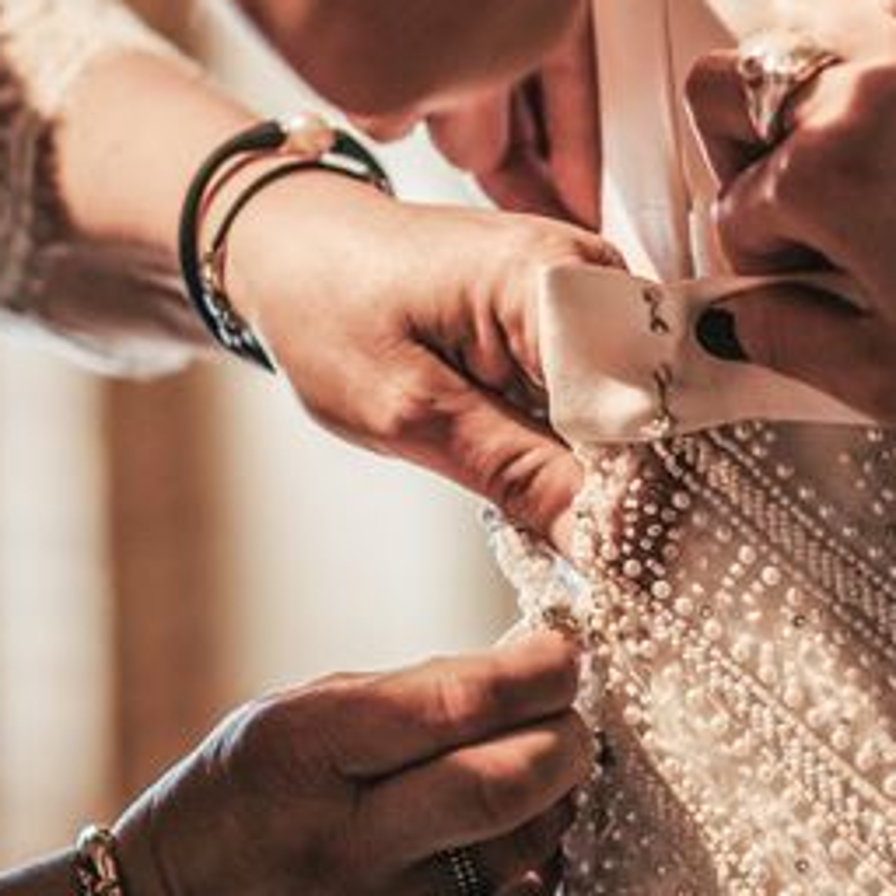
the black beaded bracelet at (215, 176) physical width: 2.3 inches.
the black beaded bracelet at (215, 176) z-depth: 36.3 inches.
